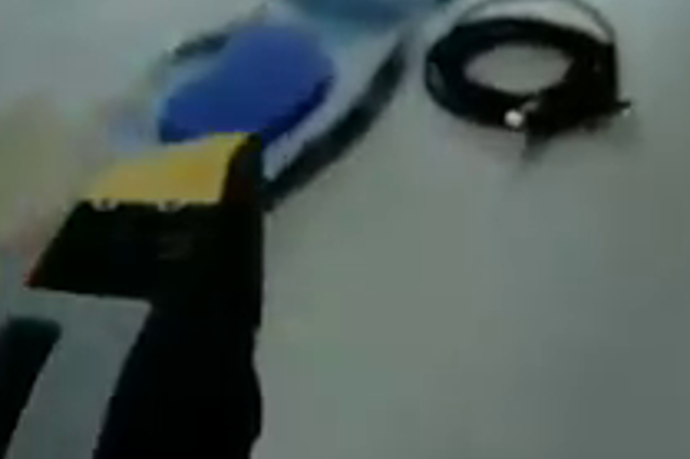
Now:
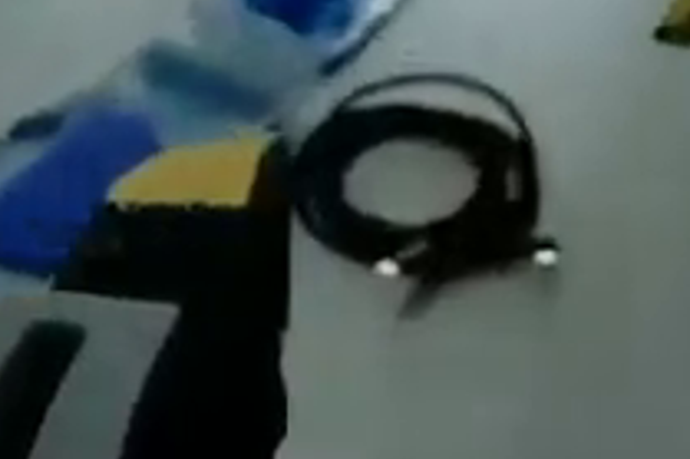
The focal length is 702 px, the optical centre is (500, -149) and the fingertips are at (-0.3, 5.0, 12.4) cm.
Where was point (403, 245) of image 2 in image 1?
[523, 103]
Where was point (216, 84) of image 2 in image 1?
[355, 9]
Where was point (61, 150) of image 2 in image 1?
[231, 61]
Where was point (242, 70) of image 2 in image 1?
out of view
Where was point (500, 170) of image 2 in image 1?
[588, 62]
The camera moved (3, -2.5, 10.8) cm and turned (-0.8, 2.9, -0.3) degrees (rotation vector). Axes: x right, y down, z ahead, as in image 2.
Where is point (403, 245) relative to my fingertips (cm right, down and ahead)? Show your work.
Match in image 1: (523, 103)
Lens distortion: too large to triangulate
Estimated depth ≈ 24.2 cm
Right of the camera ≈ -3.8 cm
Down from the camera ≈ 15.5 cm
Offset = (right, down, depth) - fingertips = (-3.8, 15.5, 24.2) - (-0.3, 5.0, 12.4) = (-3.5, 10.5, 11.8) cm
Would the fingertips close on that exact spot? no
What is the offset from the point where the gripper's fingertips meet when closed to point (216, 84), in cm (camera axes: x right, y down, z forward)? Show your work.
Match in image 1: (355, 9)
Lens distortion: too large to triangulate
Estimated depth ≈ 31.3 cm
Right of the camera ≈ -14.1 cm
Down from the camera ≈ 11.5 cm
Offset = (right, down, depth) - fingertips = (-14.1, 11.5, 31.3) - (-0.3, 5.0, 12.4) = (-13.8, 6.5, 18.9) cm
Would the fingertips close on that exact spot? no
